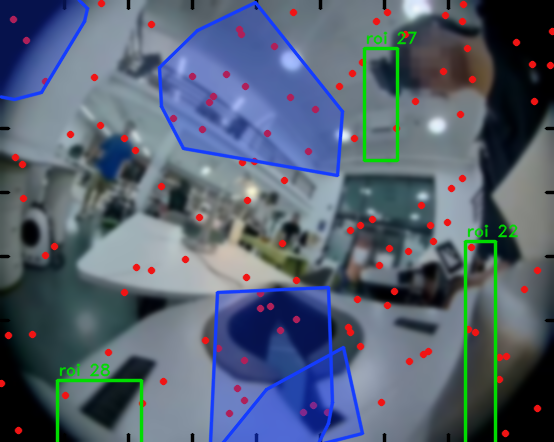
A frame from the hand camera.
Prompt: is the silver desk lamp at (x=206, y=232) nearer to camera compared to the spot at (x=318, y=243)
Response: Yes.

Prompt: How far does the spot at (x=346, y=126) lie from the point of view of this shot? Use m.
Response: 3.81 metres.

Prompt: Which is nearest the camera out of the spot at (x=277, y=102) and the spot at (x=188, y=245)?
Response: The spot at (x=188, y=245).

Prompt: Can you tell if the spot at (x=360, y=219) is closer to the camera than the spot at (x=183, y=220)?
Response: No.

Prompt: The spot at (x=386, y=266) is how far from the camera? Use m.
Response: 3.21 metres.

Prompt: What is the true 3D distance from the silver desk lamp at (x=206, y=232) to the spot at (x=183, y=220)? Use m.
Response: 0.84 metres.

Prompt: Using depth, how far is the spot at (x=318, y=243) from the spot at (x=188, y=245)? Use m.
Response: 4.61 metres.

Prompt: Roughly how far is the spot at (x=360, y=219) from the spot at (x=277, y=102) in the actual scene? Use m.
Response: 5.06 metres.

